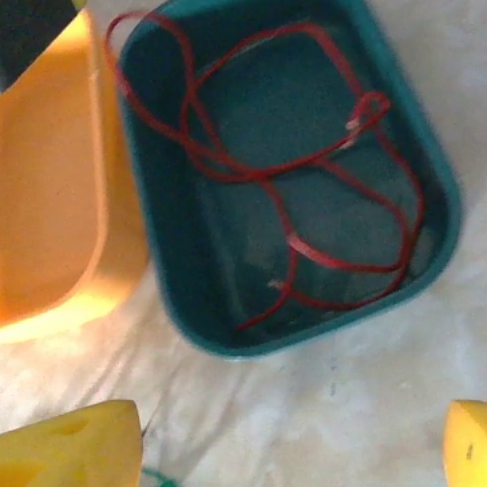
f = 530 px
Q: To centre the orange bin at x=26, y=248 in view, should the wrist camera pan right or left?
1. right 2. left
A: 2. left
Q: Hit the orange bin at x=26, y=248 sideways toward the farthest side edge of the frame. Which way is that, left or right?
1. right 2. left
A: 1. right
